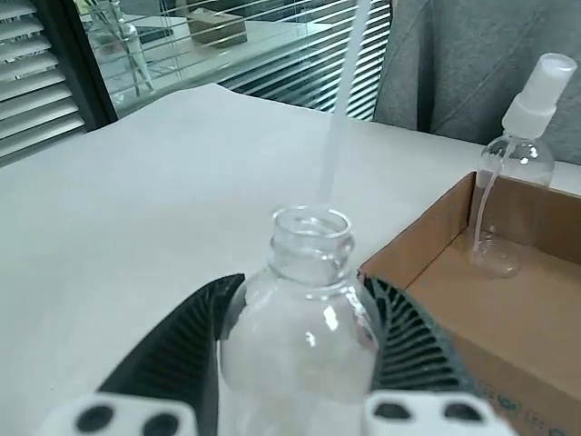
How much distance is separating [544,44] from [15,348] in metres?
0.51

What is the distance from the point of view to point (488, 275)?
291 millimetres

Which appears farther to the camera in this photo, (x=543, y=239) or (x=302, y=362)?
(x=543, y=239)

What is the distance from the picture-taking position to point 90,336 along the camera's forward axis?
28.7 centimetres

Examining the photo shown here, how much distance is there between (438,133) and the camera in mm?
525

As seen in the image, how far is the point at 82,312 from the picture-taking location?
30.7 centimetres

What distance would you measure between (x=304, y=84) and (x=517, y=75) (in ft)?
2.27

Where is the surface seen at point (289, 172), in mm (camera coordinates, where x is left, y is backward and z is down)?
(10, -445, -50)

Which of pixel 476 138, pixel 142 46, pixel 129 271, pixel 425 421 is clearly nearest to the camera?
pixel 425 421

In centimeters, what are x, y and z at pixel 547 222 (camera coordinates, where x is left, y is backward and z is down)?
(-17.4, -28.6, 0.3)

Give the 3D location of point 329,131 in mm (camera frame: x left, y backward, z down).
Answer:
(-39, -518, -110)

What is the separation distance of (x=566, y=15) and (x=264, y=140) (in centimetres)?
32.9

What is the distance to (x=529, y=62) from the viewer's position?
40.3 centimetres

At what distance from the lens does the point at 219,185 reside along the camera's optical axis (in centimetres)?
43.7

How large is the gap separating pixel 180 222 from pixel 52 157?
275 millimetres

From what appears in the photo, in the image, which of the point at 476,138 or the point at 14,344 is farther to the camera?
the point at 476,138

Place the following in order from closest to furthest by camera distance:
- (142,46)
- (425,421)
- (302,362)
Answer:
(425,421)
(302,362)
(142,46)

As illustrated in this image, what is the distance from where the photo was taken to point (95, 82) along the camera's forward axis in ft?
2.08

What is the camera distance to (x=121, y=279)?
333mm

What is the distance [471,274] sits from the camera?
294mm

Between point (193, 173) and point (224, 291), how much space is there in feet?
1.21

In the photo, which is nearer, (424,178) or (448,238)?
(448,238)
